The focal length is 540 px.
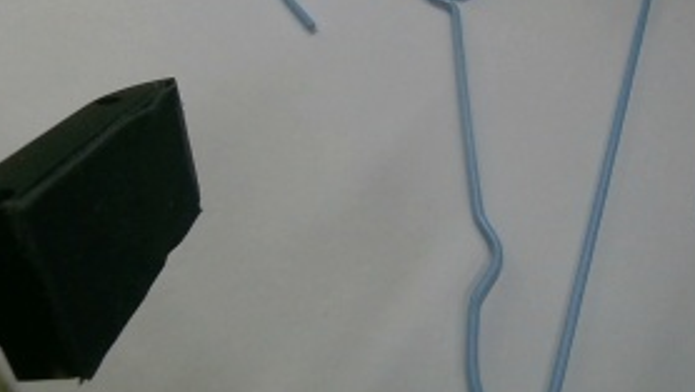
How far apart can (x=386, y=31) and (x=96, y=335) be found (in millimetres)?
240

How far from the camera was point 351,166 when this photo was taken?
0.809ft

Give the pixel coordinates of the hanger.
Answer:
(538, 193)

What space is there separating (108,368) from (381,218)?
0.378 ft

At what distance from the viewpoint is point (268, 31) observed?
11.22 inches

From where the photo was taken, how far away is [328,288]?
222 millimetres

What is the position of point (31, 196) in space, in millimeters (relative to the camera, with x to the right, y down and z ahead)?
(-34, 0, 63)

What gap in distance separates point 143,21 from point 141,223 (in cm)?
24.1

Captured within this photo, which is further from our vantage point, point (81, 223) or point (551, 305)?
point (551, 305)

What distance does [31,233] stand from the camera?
0.06m

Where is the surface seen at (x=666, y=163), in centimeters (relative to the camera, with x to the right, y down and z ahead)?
(15.2, -1.5, 24.1)

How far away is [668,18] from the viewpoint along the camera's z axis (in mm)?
282

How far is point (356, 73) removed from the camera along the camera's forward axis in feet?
0.89

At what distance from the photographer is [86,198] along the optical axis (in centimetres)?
7.1

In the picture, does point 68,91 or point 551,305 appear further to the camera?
point 68,91

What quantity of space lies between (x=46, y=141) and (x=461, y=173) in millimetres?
190

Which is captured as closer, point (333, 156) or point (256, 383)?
point (256, 383)

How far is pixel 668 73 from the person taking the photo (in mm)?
265
